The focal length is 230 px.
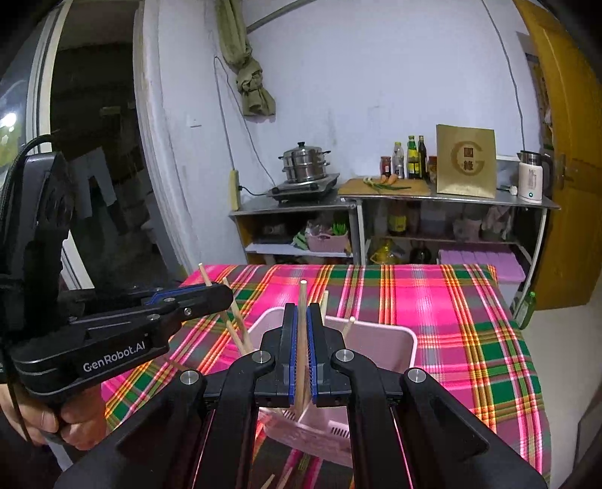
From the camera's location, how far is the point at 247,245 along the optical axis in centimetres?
143.5

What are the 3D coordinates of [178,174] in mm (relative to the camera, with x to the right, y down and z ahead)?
(-587, -381, 975)

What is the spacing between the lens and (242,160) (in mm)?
1333

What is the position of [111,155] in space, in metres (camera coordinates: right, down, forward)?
(-2.198, -1.133, 1.851)

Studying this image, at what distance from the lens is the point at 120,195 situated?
221.0 cm

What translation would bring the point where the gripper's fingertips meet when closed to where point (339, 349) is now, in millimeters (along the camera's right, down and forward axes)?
(14, 1, -45)

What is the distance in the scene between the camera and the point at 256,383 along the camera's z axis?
68 mm

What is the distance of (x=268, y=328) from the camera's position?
0.220 metres

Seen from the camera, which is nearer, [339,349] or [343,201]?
[339,349]

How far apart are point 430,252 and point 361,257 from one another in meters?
0.524

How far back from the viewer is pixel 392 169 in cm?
124.3

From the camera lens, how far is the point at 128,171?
84.23 inches

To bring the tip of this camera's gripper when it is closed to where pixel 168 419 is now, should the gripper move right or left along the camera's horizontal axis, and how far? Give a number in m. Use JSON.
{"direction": "left", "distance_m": 0.040}

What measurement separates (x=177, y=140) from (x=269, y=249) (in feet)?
2.660

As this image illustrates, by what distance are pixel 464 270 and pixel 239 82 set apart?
5.157 feet

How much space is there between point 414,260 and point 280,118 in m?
1.290

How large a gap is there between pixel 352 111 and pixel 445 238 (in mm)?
938

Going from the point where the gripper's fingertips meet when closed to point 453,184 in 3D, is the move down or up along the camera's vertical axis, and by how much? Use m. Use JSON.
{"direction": "up", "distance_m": 0.332}

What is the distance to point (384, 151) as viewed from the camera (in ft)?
4.046

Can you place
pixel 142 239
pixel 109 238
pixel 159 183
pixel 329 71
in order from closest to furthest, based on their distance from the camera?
pixel 159 183 → pixel 329 71 → pixel 109 238 → pixel 142 239

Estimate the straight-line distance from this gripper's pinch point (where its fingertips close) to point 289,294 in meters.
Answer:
0.351

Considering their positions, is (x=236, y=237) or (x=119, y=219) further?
(x=119, y=219)

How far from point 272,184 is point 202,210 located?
66.8 centimetres

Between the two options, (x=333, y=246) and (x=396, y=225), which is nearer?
(x=333, y=246)

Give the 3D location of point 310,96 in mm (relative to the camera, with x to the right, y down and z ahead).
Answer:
(71, -995, 1240)

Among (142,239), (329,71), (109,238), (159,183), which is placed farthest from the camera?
(142,239)

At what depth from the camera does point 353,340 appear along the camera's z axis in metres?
0.197
